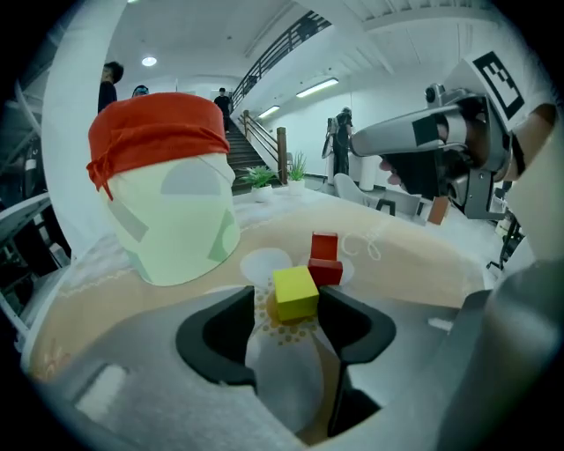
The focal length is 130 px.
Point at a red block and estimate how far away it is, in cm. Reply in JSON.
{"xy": [323, 243], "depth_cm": 14.8}
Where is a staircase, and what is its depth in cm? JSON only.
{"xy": [241, 157], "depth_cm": 317.5}
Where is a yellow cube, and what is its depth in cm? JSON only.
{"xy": [294, 287], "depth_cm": 9.0}
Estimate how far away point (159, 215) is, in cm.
9.2
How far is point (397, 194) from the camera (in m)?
2.065
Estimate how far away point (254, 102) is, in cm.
316.0
